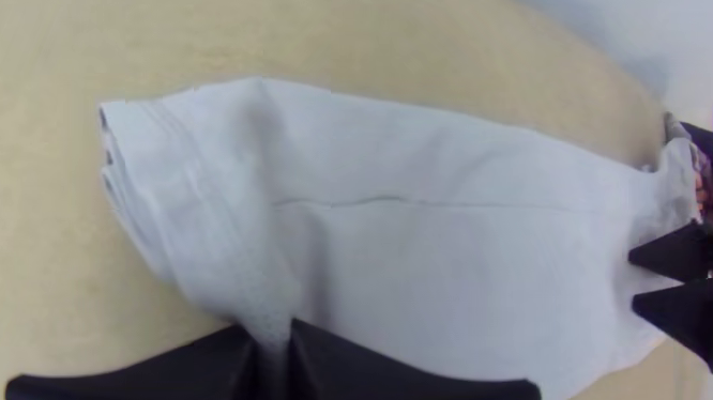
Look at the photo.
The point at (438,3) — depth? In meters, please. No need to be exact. 0.26 meters
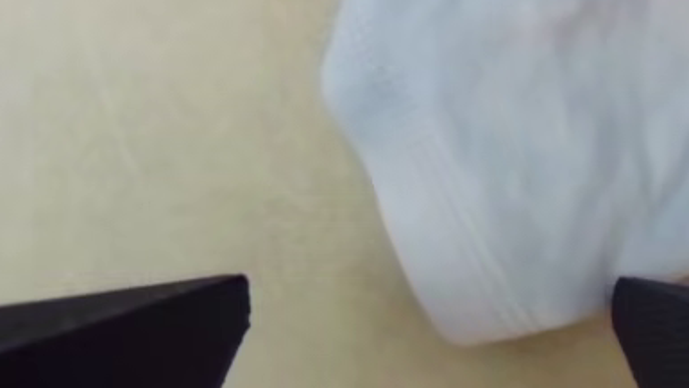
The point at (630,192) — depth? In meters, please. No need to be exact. 0.10 meters
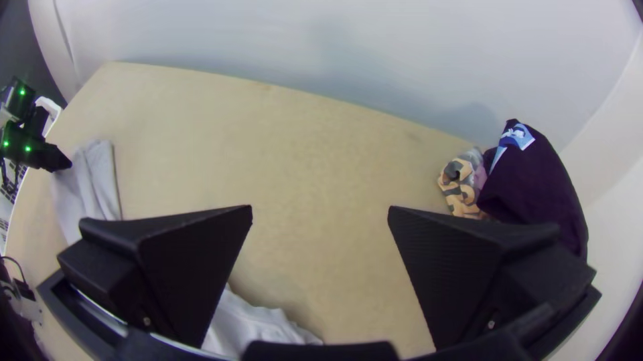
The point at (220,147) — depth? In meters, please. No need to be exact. 0.34 meters
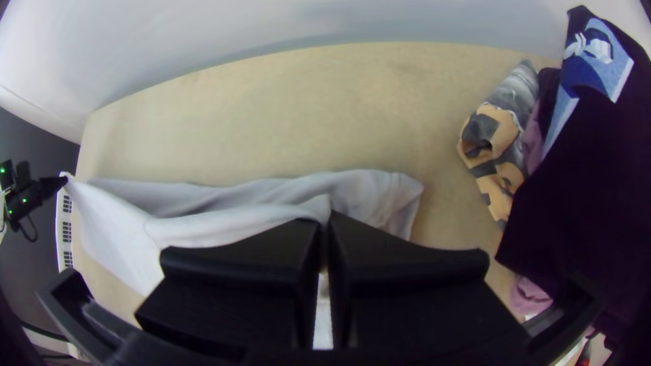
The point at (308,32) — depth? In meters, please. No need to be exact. 0.29 meters
